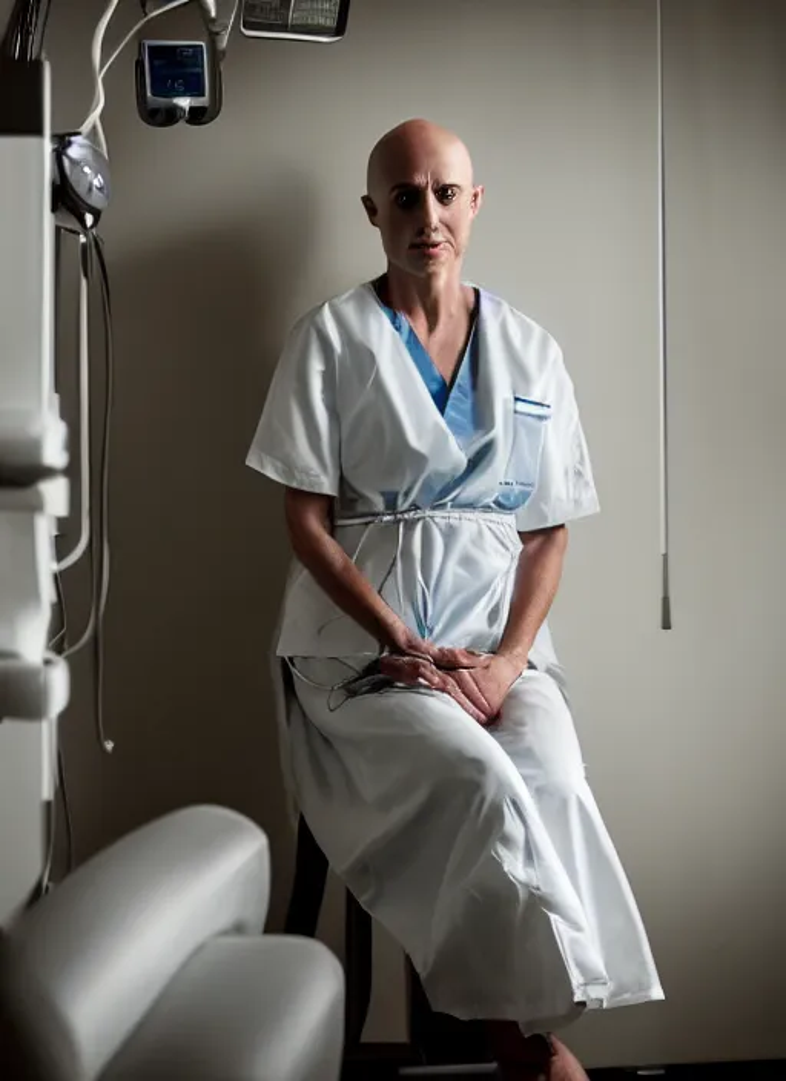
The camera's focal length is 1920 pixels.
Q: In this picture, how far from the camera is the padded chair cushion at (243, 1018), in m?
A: Approximately 1.673 m
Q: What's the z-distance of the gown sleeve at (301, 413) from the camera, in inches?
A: Approximately 116.6 in
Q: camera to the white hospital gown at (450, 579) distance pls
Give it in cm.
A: Approximately 293.8 cm
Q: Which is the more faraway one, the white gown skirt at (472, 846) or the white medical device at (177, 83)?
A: The white medical device
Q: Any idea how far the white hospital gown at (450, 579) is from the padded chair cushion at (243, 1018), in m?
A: Approximately 1.333 m
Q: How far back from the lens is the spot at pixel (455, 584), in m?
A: Approximately 2.945 m
